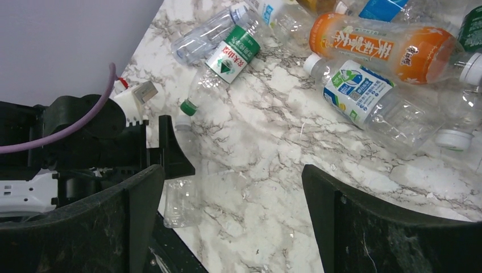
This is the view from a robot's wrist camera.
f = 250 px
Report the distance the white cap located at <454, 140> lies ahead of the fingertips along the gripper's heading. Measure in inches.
3.6 inches

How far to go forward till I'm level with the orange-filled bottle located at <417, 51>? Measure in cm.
16.1 centimetres

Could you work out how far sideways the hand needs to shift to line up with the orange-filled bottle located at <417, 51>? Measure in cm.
Right by 20.1 centimetres

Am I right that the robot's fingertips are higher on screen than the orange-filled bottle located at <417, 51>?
No

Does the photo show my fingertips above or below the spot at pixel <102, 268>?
Above

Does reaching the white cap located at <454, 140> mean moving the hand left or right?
Right

